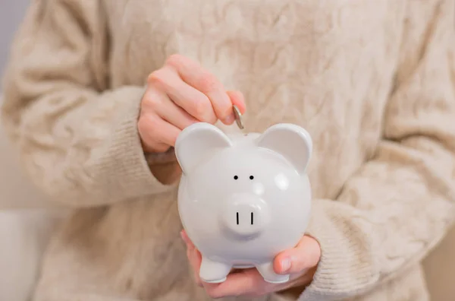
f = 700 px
Between the spot at column 378, row 81 and the spot at column 272, row 229, what's closest to the camera?
The spot at column 272, row 229, it seems.
distance from camera to the piggy bank seen at column 243, row 195? Roughly is fine.
Depth: 557 mm.
What's the straight distance from the piggy bank seen at column 243, row 195 over to the spot at column 208, row 141? Roughly is fine.
About 58 mm.
Report the depth value at the spot at column 208, row 141. Roughly is fine.
About 583 mm from the camera.
Distance between the spot at column 272, row 229 and the spot at column 399, row 166 please
Roughly is fine.
Roughly 292 mm.
The spot at column 399, row 166: less than 1500 mm from camera?
yep
